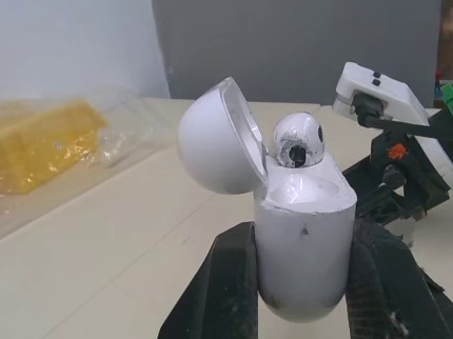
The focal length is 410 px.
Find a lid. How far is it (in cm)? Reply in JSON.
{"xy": [221, 151], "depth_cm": 7.7}
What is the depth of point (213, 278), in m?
0.071
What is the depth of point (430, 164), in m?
0.251
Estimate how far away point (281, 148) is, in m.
0.081
